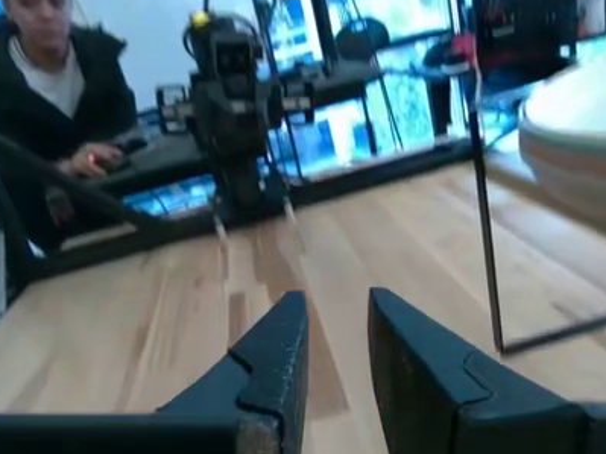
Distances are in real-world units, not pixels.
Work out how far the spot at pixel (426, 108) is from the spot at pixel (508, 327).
109.0 in.
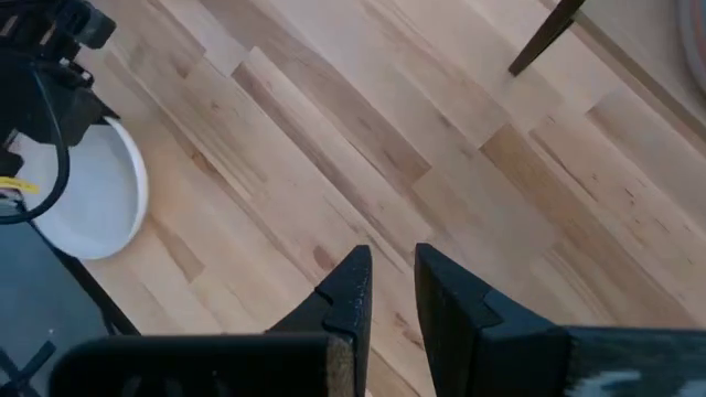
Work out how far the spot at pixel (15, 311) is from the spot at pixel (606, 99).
29.9 in.
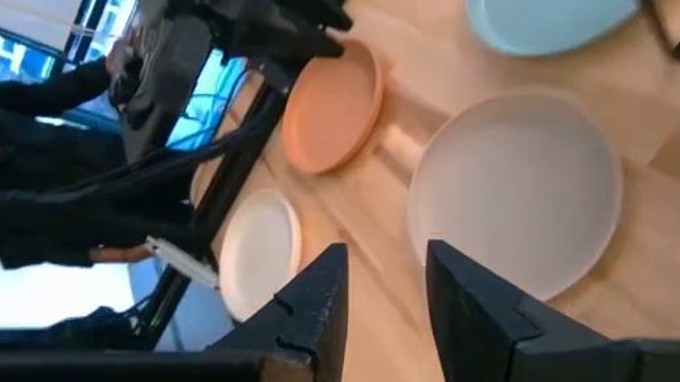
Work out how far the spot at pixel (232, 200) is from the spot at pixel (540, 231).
20.5 in.
